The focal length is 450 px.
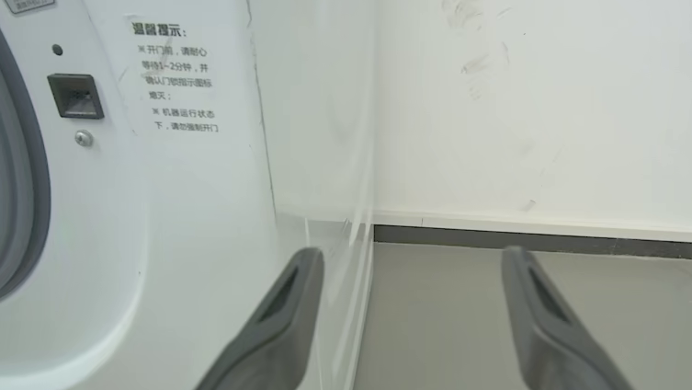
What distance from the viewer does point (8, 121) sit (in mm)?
258

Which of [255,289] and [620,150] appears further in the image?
[620,150]

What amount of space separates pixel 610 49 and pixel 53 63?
30.26 inches

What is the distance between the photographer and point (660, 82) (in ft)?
2.368

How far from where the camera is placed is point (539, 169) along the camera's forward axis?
828 mm

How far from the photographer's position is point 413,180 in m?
0.893

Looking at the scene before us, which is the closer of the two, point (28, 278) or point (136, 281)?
point (136, 281)

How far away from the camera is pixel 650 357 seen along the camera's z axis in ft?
2.099

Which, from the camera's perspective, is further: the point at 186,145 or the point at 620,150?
the point at 620,150

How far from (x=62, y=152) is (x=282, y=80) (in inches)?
4.99

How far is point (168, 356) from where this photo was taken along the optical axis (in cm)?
30.8

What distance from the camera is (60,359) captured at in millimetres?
356

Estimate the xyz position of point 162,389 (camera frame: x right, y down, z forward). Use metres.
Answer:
(-0.130, 0.138, 0.329)

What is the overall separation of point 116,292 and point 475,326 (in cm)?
57.7

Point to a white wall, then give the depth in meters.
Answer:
[554, 47], 0.735 meters

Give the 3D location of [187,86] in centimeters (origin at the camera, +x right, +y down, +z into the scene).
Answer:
(-6.8, -4.7, 21.3)

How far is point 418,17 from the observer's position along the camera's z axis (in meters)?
0.760

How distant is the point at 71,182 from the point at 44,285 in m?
0.096
